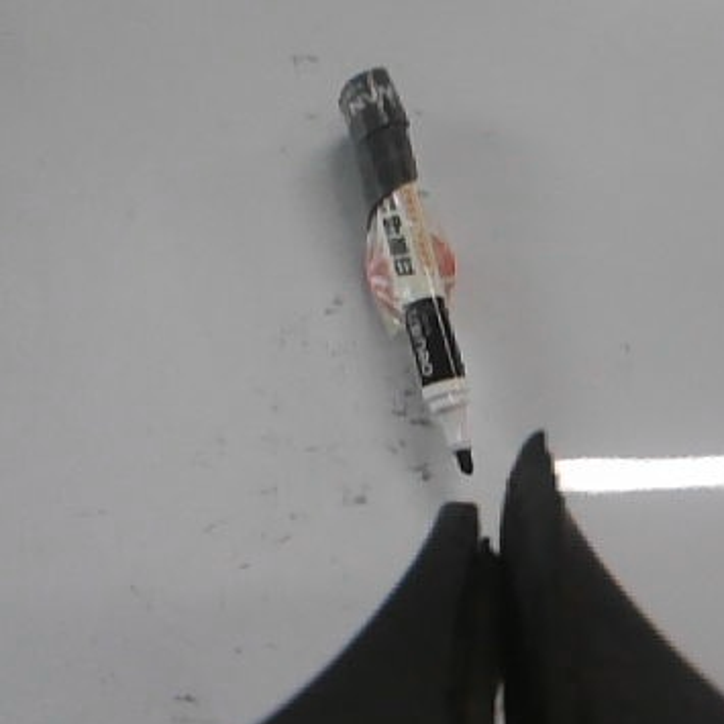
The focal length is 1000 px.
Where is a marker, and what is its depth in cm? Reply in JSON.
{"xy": [372, 109], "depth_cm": 32.7}
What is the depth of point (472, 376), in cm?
34.3
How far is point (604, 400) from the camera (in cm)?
34.2
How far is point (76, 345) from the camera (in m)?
0.339
